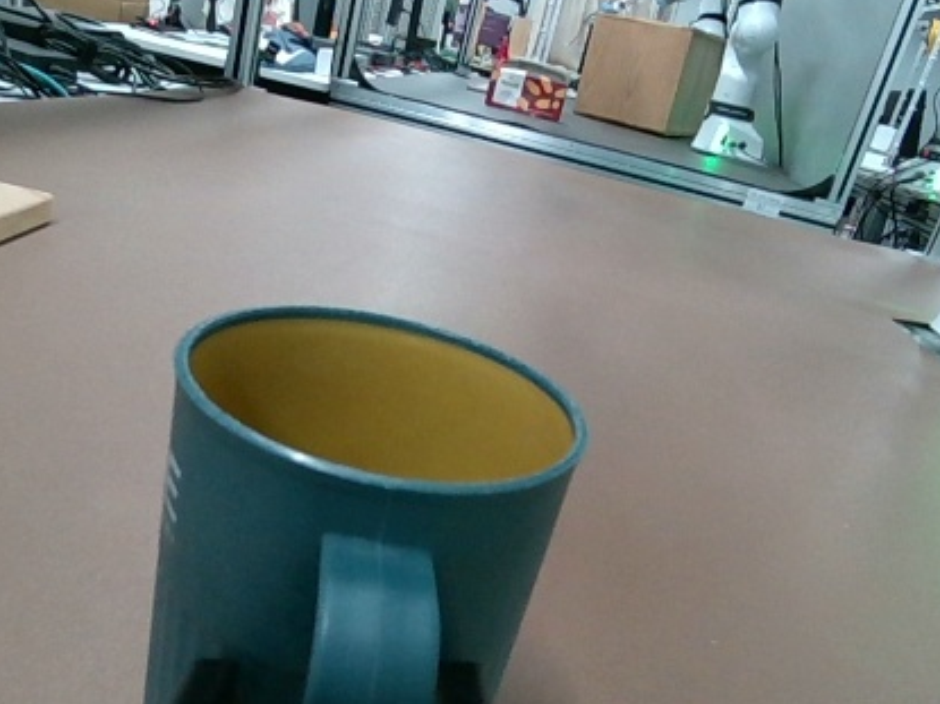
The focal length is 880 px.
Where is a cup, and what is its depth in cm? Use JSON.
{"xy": [322, 433], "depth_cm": 20.3}
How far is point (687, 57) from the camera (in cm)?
254.6
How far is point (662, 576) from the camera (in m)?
0.314
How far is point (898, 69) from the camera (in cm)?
169.4
